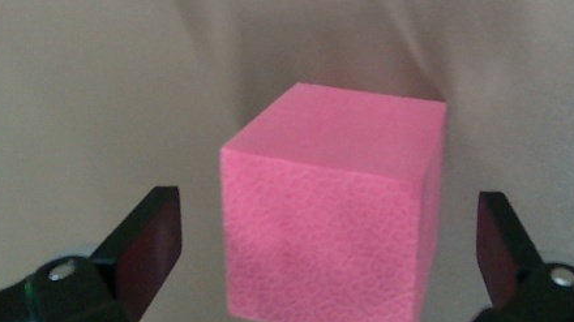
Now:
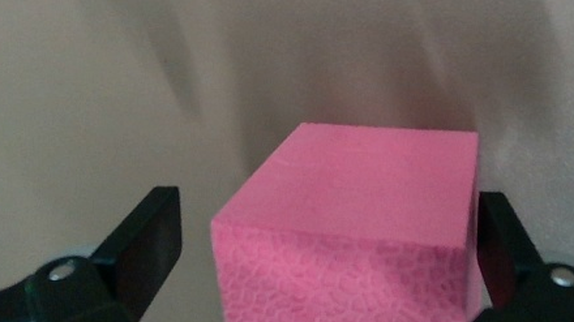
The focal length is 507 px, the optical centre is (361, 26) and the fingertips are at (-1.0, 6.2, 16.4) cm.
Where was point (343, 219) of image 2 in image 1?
[328, 155]
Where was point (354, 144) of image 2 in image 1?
[340, 102]
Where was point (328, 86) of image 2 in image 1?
[321, 54]
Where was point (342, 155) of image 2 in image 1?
[328, 110]
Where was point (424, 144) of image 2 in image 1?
[400, 107]
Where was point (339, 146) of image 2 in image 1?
[328, 103]
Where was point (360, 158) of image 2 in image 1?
[344, 114]
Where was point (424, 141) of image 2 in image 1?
[400, 105]
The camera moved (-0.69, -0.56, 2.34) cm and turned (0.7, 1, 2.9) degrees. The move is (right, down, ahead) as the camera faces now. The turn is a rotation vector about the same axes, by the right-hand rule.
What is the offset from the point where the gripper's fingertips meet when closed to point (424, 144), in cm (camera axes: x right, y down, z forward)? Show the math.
Same point in image 1: (400, 107)
Lens distortion: small
Corrected for the turn = (400, 107) rotated by (-0.7, -1, -2.9) degrees = (395, 111)
Parallax in y = 111 - 144 = -33 px
Pixels from centre = 111 - 26 = 85 px
Depth = (focal length · move down - pixels from centre · move ahead) / parallax = (507 · (-0.56) - 85 · 2.34) / (-33) = (-283.92 - 198.9) / (-33) = -482.82 / (-33) = 14.6 cm
Right of the camera = (x - centre x) · depth / focal length = (424 - 361) · 14.6 / 507 = 1.8 cm
Down from the camera = (y - centre y) · depth / focal length = (144 - 26) · 14.6 / 507 = 3.4 cm
From the fingertips = (right, down, depth) - fingertips = (1.8, 3.4, 14.6) - (-1.0, 6.2, 16.4) = (2.8, -2.8, -1.8) cm
Between the fingers? no
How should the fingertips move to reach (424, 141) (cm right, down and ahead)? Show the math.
Same point in image 1: (400, 105)
Lens distortion: small
Corrected for the turn = (400, 105) rotated by (-0.7, -1, -2.9) degrees = (395, 109)
Parallax in y = 109 - 141 = -32 px
Pixels from centre = 109 - 26 = 83 px
Depth = (focal length · move down - pixels from centre · move ahead) / parallax = (507 · (-0.56) - 83 · 2.34) / (-32) = (-283.92 - 194.22) / (-32) = -478.14 / (-32) = 14.9 cm
Right of the camera = (x - centre x) · depth / focal length = (424 - 361) · 14.9 / 507 = 1.9 cm
Down from the camera = (y - centre y) · depth / focal length = (141 - 26) · 14.9 / 507 = 3.4 cm
From the fingertips = (right, down, depth) - fingertips = (1.9, 3.4, 14.9) - (-1.0, 6.2, 16.4) = (2.9, -2.8, -1.5) cm
Between the fingers? no
